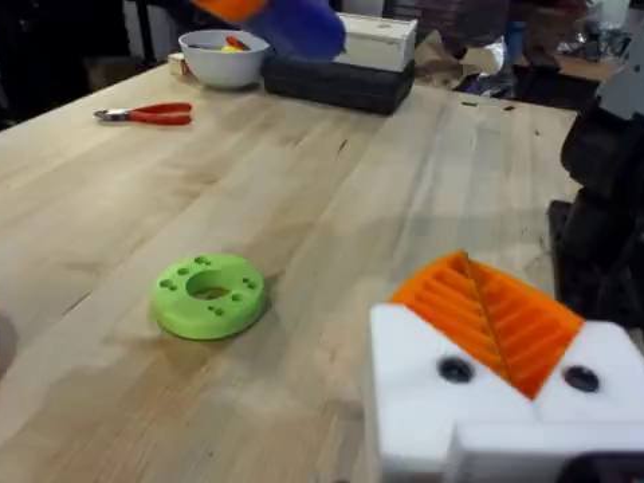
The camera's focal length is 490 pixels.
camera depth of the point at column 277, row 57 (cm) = 82
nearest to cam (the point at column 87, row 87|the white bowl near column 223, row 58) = white bowl near column 223, row 58
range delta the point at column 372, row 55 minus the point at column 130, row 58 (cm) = -168
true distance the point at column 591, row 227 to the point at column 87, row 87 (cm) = 268
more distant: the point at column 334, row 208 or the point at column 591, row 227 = point at column 334, row 208
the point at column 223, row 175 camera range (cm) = 60
